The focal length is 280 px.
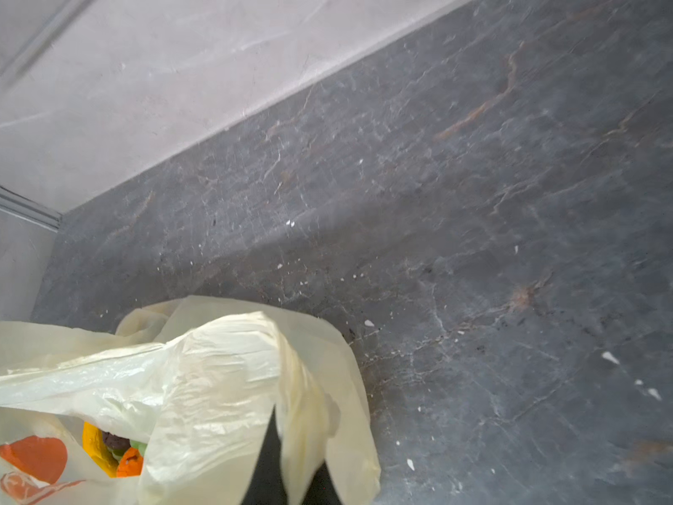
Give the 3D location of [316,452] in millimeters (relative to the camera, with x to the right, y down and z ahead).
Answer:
(-6, 49, 74)

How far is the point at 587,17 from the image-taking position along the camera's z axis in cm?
31.0

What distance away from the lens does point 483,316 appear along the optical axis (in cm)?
25.1

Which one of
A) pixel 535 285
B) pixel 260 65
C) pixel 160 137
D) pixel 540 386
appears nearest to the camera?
pixel 540 386

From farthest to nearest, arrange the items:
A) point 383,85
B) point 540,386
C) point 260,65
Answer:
point 260,65 > point 383,85 > point 540,386

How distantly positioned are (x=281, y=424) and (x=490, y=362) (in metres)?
0.21

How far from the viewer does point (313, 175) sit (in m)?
0.36

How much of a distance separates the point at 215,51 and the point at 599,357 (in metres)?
0.52

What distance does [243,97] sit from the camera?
0.45m

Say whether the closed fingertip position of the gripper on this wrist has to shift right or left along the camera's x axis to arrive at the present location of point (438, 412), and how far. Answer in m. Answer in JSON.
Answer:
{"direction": "right", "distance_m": 0.094}

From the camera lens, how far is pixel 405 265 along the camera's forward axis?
0.29 m

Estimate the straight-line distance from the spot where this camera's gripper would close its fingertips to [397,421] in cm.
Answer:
18.3

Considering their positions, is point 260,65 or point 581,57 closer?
point 581,57

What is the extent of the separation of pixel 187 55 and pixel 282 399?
47.8 cm

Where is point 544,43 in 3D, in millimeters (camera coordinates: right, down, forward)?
(201, -194, 317)

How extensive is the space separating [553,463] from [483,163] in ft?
0.74

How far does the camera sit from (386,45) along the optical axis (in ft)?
1.29

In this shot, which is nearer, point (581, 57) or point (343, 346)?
point (343, 346)

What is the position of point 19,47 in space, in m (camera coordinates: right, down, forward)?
(-0.444, -0.271, 0.332)

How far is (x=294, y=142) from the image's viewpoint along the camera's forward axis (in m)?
0.39

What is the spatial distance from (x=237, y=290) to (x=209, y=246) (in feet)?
0.29

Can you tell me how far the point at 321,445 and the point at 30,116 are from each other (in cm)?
67.9

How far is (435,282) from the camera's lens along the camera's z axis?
272mm

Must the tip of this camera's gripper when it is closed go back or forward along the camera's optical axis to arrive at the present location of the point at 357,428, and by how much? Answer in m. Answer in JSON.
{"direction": "forward", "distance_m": 0.130}

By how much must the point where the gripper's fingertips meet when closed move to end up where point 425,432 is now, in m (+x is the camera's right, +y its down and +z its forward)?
(0.084, 0.082, 0.143)

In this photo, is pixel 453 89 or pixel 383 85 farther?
pixel 383 85

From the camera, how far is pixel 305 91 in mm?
423
